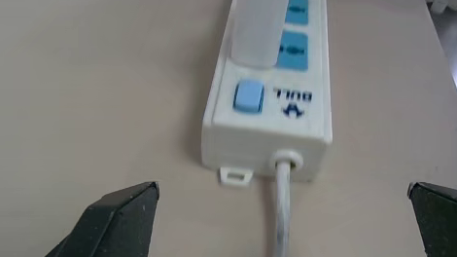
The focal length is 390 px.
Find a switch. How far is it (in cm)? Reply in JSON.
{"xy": [248, 96], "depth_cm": 16.7}
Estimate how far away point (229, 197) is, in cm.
17.2
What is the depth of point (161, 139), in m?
0.188
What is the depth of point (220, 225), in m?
0.162
